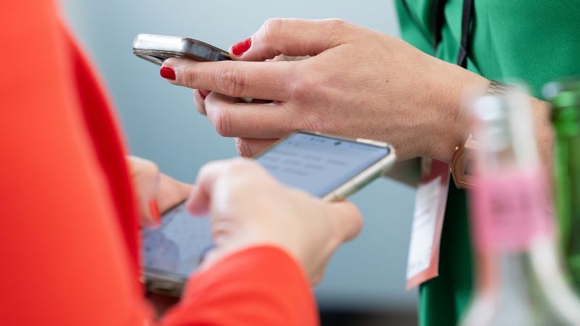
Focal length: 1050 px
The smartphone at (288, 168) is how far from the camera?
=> Depth: 0.518 m.
